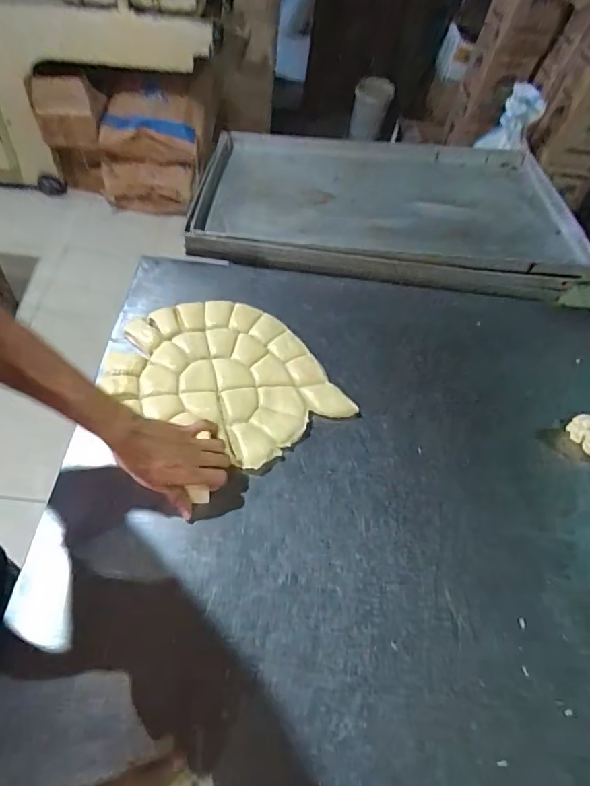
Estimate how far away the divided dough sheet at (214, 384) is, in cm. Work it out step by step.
Edges: (151, 311), (348, 418)
True size: about 32.5 cm
Size in the image = sqrt((348 - 151)^2 + (418 - 311)^2) = 224 px
Focal length: about 460 px
Distance = focal length * true size / size in the image = 460 * 32.5 / 224 = 66.7 cm
